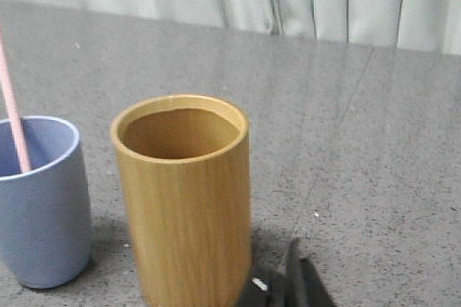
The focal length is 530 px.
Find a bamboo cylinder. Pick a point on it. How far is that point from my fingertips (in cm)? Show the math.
Where the fingertips would meet: pixel (286, 305), depth ≈ 11.7 cm
Bamboo cylinder: pixel (184, 210), depth ≈ 30.7 cm
Forward = object depth − fingertip depth = 30.7 − 11.7 = 19.0 cm
Right of the fingertips ≈ -5.4 cm
Down from the fingertips ≈ -0.3 cm
Total distance = √(forward² + right² + down²) = √(19.0² + (-5.4)² + (-0.3)²) = 19.8 cm
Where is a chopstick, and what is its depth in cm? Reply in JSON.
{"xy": [0, 65], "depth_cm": 36.5}
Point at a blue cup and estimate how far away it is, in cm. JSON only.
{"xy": [21, 204], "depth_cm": 32.8}
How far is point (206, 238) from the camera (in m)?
0.321
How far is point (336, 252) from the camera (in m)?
0.416
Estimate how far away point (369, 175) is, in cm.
50.5
